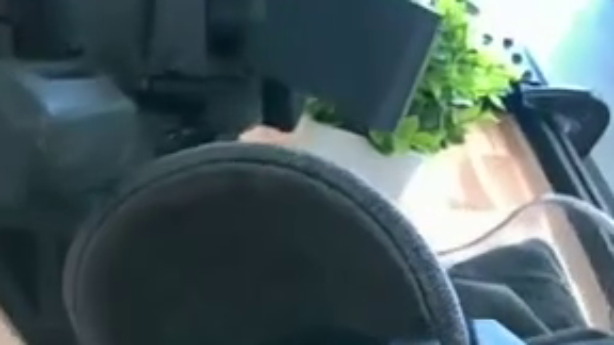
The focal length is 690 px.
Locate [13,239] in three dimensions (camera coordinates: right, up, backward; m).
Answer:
(-0.061, -0.015, -0.155)

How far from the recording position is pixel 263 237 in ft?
0.38

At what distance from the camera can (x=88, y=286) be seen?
0.13 metres

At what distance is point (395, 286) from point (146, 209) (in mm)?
42

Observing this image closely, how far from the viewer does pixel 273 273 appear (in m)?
0.12

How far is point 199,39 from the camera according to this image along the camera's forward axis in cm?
16.7

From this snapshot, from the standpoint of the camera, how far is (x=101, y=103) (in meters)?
0.12

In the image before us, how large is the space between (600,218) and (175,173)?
37.4cm

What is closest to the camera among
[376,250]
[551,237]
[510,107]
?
[376,250]

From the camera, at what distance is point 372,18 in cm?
17.2

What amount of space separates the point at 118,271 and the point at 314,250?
3.5 cm

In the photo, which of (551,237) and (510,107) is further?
(510,107)

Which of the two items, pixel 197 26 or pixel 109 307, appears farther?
pixel 197 26

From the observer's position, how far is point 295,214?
0.366 feet

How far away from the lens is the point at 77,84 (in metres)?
0.12

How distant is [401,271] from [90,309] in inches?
2.31

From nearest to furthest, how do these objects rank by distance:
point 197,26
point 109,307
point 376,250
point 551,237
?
point 376,250
point 109,307
point 197,26
point 551,237

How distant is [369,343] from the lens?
0.12 metres

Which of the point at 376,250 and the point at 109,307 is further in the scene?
the point at 109,307

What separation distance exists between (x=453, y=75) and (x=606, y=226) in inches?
6.61

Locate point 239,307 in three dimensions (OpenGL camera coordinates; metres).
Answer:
(-0.012, -0.025, -0.127)

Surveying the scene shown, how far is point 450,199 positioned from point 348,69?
0.25 m

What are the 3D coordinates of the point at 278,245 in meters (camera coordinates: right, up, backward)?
(-0.004, -0.012, -0.117)
